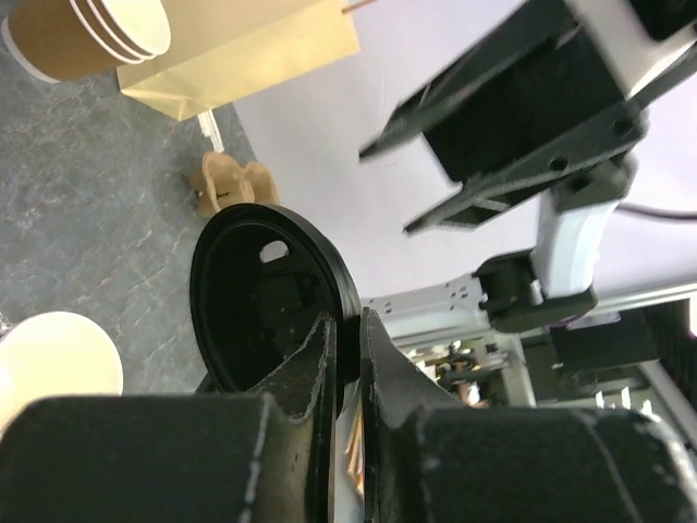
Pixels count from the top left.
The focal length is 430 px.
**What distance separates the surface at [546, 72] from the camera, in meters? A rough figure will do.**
about 0.21 m

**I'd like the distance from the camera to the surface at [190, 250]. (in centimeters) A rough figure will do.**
about 56 cm

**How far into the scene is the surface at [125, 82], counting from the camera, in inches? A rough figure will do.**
about 19 in

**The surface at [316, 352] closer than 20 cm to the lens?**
yes

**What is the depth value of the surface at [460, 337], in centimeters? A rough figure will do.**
about 59 cm

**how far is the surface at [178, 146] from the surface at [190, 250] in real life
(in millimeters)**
about 148 mm

